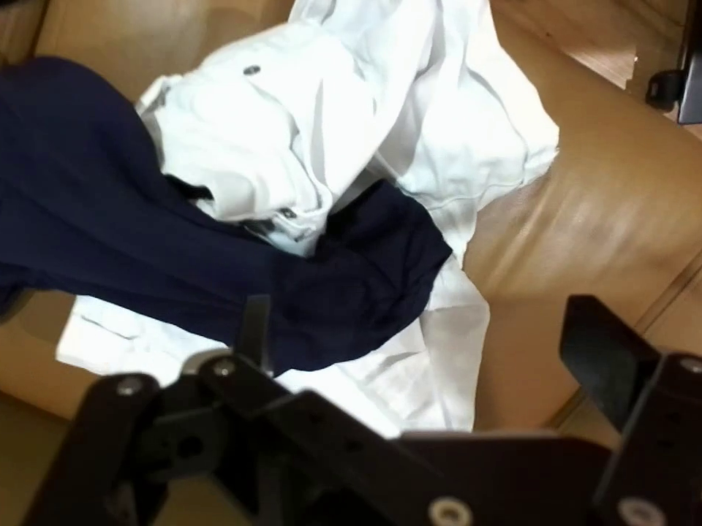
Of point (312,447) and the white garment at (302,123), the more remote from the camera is the white garment at (302,123).
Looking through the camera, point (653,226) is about 49 centimeters away.
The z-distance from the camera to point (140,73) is 37 centimeters.
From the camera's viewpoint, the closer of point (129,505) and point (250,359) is point (129,505).
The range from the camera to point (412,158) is 37 centimeters.
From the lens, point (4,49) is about 37 centimeters away.
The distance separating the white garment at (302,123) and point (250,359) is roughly 19 centimeters.
